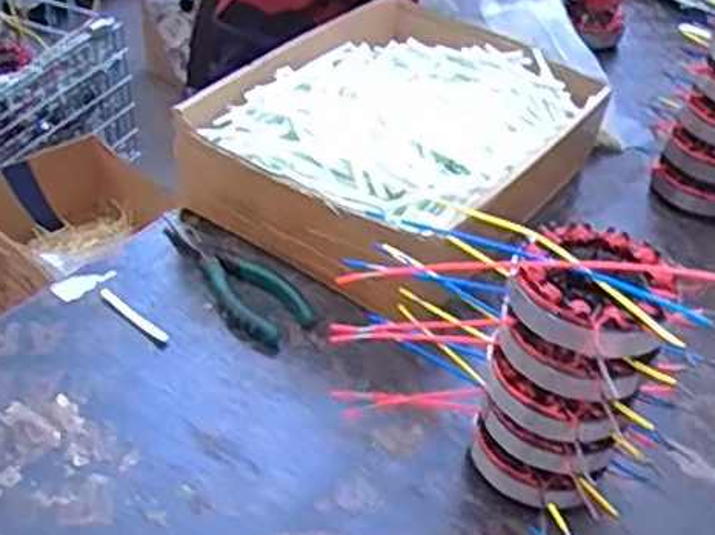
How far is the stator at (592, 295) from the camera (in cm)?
48.7
